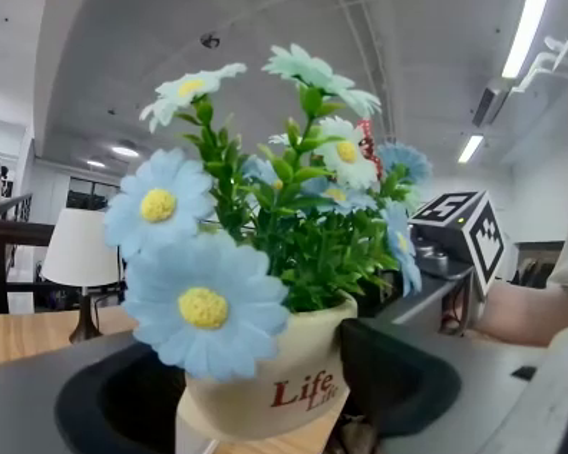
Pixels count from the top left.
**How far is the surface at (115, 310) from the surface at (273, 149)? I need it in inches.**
about 202.5 in

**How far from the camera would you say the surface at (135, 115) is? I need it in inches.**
about 142.9 in

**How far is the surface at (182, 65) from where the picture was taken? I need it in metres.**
about 2.473 m

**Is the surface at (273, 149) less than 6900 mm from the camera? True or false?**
true

